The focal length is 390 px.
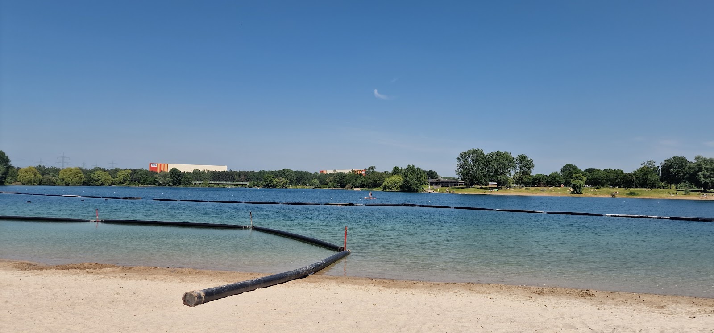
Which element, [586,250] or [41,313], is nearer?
[41,313]

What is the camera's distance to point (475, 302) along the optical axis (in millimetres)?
9125

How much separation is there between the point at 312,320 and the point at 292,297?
190 centimetres

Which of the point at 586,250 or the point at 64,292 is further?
the point at 586,250

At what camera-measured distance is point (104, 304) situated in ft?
26.4

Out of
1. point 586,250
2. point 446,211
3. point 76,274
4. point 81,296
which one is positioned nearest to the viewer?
point 81,296

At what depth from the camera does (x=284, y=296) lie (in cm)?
913

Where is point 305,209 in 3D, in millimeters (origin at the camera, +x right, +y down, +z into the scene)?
(-6218, 5168, 46656)

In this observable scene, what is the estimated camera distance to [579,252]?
58.7ft

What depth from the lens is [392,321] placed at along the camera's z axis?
7.37 m

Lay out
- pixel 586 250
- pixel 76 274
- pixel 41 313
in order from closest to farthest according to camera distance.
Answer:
1. pixel 41 313
2. pixel 76 274
3. pixel 586 250

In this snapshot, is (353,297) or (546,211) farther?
(546,211)

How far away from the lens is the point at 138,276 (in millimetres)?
11297

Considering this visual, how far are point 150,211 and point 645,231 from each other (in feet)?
143

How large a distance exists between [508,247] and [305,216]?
2088 cm

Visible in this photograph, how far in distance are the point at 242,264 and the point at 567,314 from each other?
1026 cm

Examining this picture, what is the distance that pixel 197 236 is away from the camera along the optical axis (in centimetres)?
2142

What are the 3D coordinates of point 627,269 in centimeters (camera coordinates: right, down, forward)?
(988, 375, 1414)

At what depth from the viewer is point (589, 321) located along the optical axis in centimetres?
775

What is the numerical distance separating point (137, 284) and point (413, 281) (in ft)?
24.7

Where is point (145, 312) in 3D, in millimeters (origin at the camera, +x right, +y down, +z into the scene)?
(-4139, 2861, 7559)

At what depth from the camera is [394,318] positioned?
762cm

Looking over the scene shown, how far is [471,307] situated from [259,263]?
827cm
